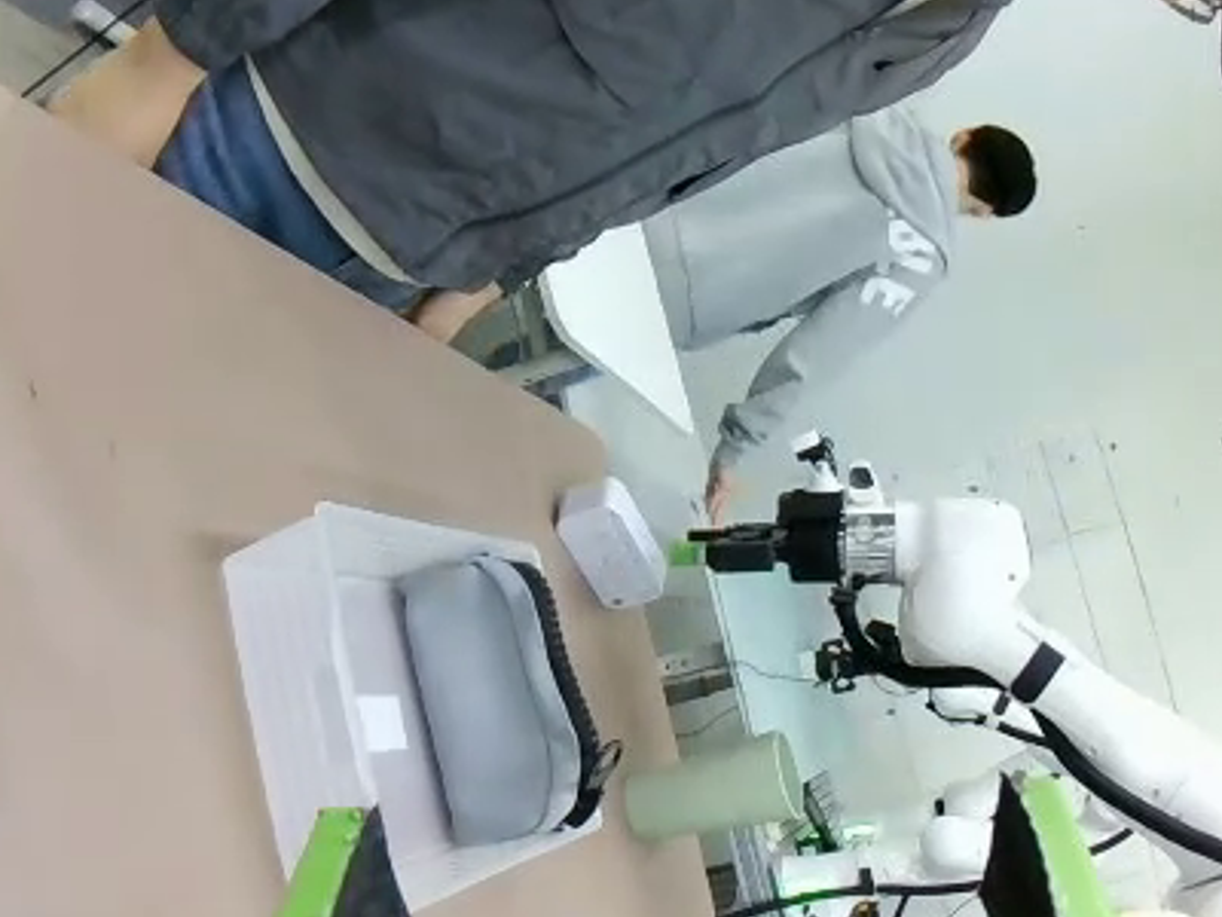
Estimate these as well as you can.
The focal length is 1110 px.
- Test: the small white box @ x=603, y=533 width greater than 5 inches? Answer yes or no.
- No
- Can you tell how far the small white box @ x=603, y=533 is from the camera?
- Roughly 43.2 inches.
